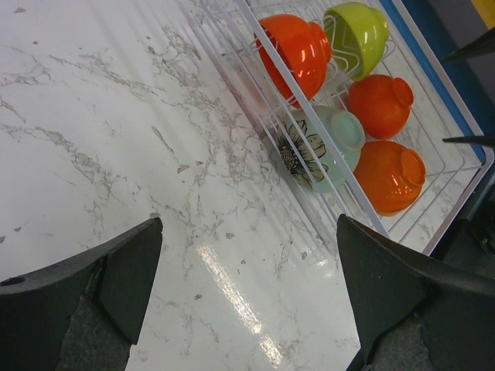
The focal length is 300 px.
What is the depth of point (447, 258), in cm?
51.7
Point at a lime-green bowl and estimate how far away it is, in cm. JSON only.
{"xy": [356, 27], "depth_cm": 39.2}
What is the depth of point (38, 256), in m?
0.255
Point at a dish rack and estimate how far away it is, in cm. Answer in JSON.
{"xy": [227, 22], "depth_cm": 43.9}
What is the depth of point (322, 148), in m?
0.349
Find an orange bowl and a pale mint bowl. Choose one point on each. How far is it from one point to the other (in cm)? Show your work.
Orange bowl: at (390, 171), depth: about 40.4 cm
Pale mint bowl: at (343, 125), depth: about 35.7 cm
Gap across the image: about 9.5 cm
Depth gap = 40.4 - 35.7 = 4.7 cm
Distance = sqrt(gap across the image^2 + depth gap^2) = sqrt(9.5^2 + 4.7^2) = 10.6 cm
